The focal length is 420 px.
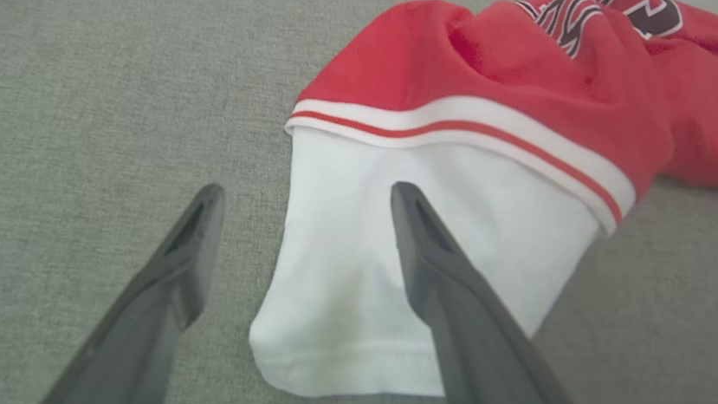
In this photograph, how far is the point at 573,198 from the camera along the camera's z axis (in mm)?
153

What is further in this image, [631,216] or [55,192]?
[631,216]

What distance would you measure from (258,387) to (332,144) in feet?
0.334

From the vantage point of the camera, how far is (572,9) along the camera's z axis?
0.209 m

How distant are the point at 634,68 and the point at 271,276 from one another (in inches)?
6.37

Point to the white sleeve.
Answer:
(390, 261)

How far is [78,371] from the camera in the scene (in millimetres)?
57

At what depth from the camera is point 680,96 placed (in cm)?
22.0

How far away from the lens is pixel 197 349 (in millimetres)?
131

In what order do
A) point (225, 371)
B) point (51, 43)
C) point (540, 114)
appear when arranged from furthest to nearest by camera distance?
point (51, 43), point (540, 114), point (225, 371)

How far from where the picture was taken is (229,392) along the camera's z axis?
12.9 cm

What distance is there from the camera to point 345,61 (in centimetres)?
19.8

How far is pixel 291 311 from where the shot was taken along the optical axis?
5.61 inches

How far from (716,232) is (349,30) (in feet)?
0.711

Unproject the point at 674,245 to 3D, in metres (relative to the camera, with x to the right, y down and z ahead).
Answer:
(0.146, 0.020, 0.209)

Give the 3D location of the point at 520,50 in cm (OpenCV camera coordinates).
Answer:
(6.4, -6.1, 17.2)

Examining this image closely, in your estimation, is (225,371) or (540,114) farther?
(540,114)

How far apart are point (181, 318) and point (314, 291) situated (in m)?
0.071
